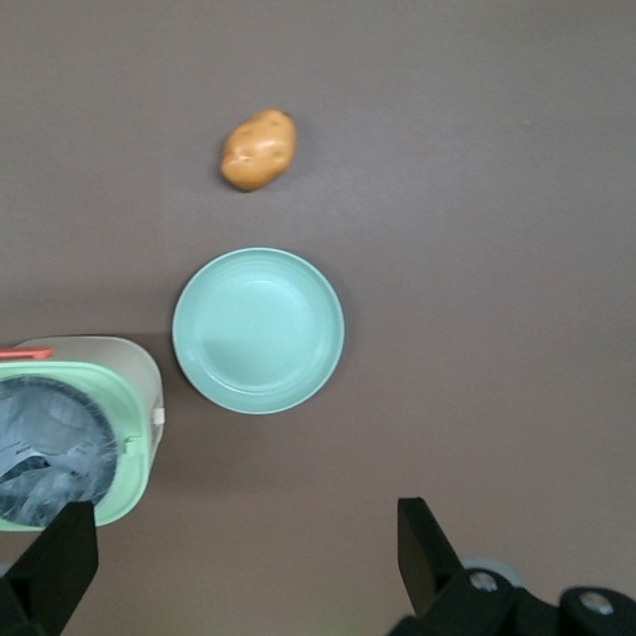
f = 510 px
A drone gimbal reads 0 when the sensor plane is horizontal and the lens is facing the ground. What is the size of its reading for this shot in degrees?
13°.

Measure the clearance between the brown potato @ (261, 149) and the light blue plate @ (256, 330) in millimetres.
66 millimeters.

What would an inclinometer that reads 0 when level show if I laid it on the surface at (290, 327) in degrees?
2°.

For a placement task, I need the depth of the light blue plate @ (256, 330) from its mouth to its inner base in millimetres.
17 millimeters.

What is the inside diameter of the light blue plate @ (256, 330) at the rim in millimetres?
186 millimeters.

